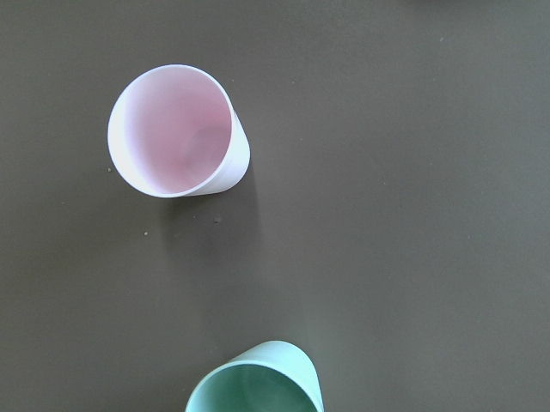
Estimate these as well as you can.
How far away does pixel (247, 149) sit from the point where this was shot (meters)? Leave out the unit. 0.282
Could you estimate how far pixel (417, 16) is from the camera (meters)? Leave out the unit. 0.289
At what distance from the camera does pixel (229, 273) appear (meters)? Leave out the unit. 0.299
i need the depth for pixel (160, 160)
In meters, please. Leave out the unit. 0.279
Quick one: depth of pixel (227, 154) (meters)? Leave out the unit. 0.219
